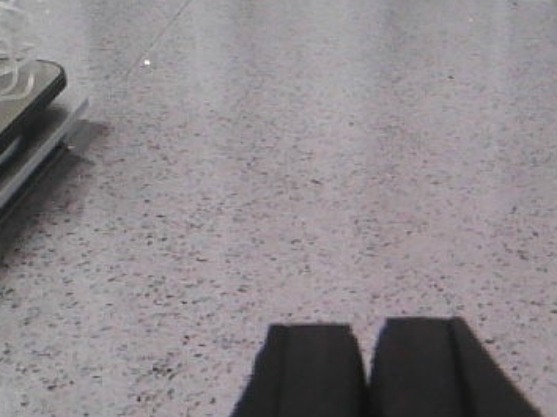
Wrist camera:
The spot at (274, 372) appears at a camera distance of 107 mm.
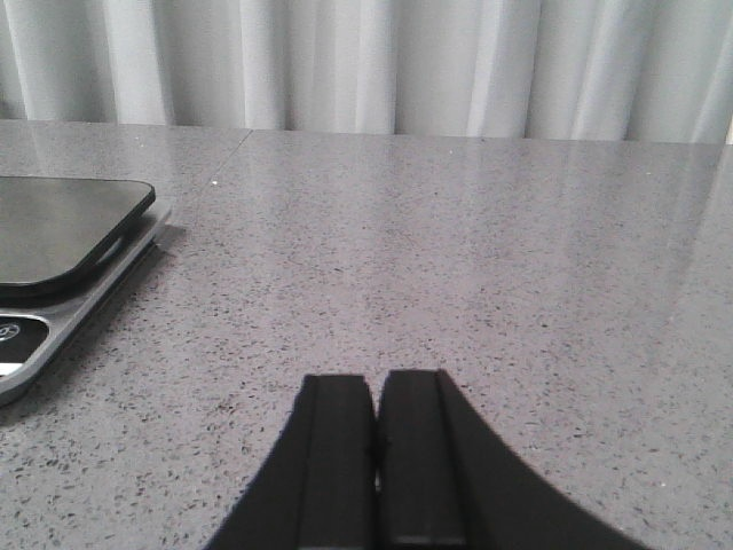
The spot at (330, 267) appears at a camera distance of 358 mm.
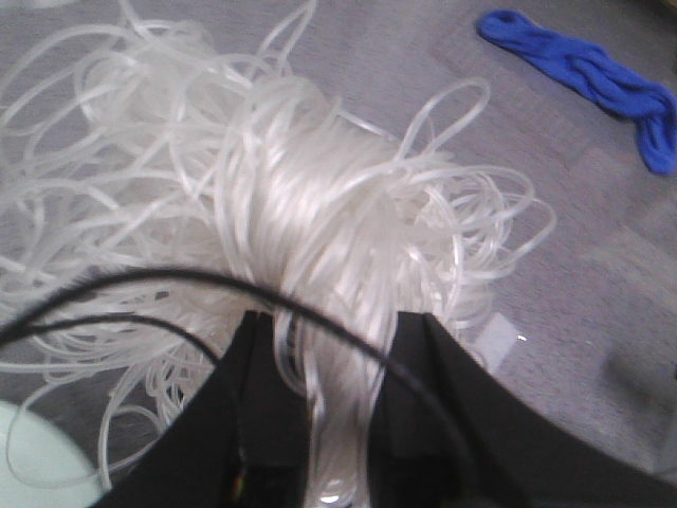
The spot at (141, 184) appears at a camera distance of 151 mm.
